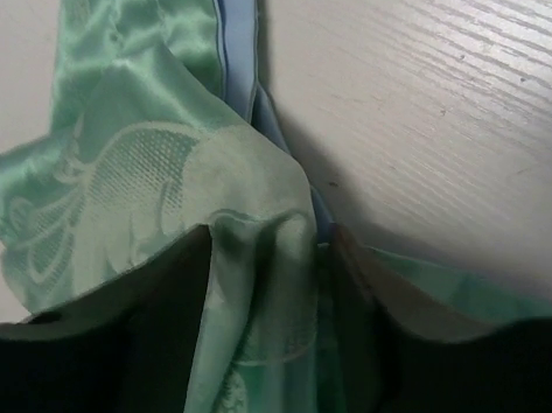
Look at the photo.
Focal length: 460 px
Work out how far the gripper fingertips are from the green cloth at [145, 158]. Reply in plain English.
The straight-line distance between the gripper tips and the green cloth at [145, 158] is 5.0 centimeters.
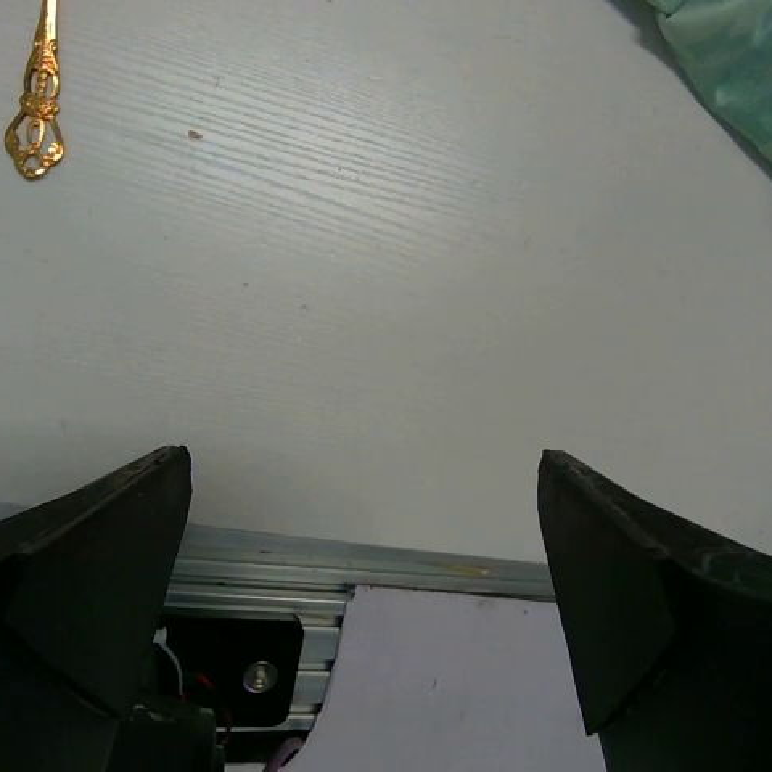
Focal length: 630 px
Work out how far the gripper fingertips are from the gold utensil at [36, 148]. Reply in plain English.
The straight-line distance between the gripper tips and the gold utensil at [36, 148] is 26.2 centimeters.
